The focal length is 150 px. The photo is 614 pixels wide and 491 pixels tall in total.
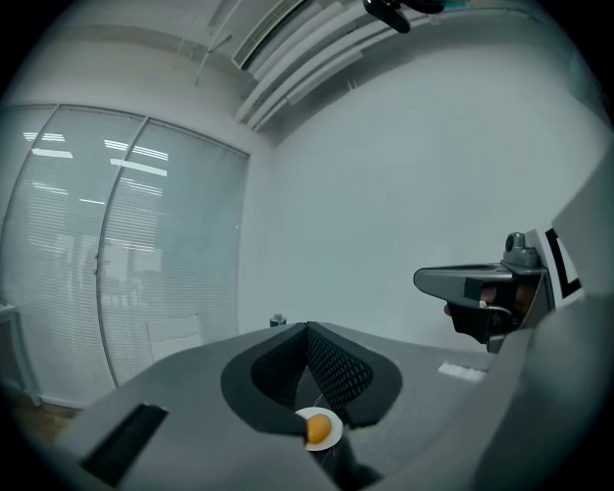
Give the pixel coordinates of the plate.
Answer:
(327,440)

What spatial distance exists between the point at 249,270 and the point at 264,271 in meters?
0.154

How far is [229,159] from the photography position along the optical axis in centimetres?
128.8

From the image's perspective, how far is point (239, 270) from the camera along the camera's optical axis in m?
1.242

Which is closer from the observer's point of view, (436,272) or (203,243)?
(436,272)

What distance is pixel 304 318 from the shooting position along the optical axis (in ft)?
3.205

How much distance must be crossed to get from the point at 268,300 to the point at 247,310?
0.695 ft

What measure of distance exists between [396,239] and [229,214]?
4.361ft

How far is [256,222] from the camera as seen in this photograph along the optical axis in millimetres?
1410

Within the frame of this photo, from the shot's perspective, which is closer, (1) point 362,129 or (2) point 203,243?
(1) point 362,129

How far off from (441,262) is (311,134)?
4.709 ft

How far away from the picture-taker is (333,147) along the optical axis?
100.5 centimetres

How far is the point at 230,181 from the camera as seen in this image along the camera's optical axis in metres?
1.295

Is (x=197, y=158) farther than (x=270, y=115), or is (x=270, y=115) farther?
(x=270, y=115)

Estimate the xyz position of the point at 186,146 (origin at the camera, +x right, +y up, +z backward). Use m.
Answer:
(-1.094, 0.906, -0.978)

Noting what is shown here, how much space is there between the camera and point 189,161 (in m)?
1.007

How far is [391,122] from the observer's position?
2.281ft

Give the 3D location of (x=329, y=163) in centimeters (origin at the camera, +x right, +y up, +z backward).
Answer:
(16.4, 61.9, -101.9)
